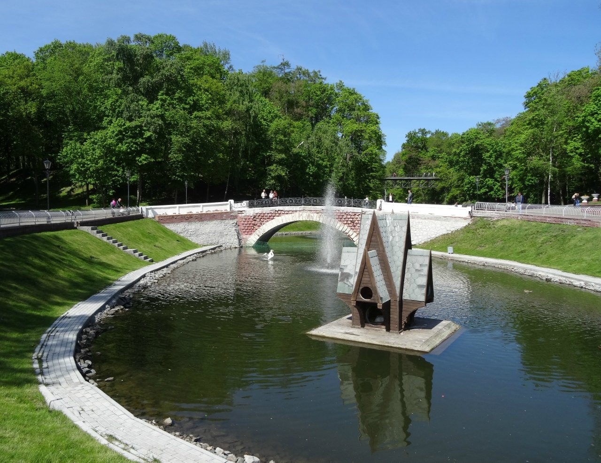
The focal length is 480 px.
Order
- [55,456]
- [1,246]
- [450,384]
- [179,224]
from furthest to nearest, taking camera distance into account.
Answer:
[179,224] → [1,246] → [450,384] → [55,456]

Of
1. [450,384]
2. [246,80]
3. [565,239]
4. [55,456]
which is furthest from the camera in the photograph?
[246,80]

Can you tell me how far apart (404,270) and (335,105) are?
62353 millimetres

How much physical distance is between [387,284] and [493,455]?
7812mm

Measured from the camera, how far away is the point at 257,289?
2631cm

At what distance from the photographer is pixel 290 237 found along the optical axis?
204 ft

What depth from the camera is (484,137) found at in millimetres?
65125

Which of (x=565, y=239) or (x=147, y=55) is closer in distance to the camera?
(x=565, y=239)

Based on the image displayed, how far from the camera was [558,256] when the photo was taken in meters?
32.2

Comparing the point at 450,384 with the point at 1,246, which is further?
the point at 1,246

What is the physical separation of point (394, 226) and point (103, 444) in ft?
39.0

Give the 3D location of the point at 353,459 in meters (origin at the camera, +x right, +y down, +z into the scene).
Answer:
(1.04, 4.47, 9.43)

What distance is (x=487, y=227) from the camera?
42344 millimetres

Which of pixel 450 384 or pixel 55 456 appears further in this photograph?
pixel 450 384

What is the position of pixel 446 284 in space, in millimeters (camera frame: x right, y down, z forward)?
(8424, 3093, 27828)

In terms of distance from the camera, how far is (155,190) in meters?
61.9

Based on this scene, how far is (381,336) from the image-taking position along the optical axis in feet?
54.5

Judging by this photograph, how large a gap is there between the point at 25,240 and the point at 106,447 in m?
18.5

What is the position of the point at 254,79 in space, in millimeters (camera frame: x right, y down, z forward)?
(-7664, -25211, 79812)

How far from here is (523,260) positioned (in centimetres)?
3441

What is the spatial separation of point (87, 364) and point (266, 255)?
29.0 meters

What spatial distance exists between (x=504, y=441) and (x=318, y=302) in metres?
13.4

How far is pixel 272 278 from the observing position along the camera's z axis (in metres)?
29.9
